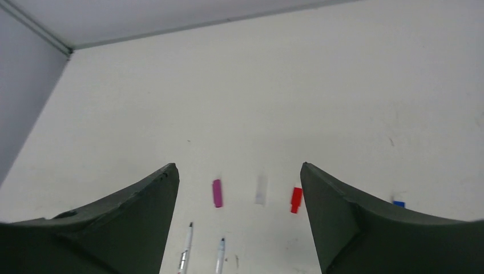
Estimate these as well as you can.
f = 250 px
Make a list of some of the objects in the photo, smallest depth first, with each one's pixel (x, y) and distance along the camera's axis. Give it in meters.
red object: [297, 194]; 0.336 m
white pen: [221, 248]; 0.345 m
clear plastic object: [262, 180]; 0.370 m
purple object: [217, 190]; 0.378 m

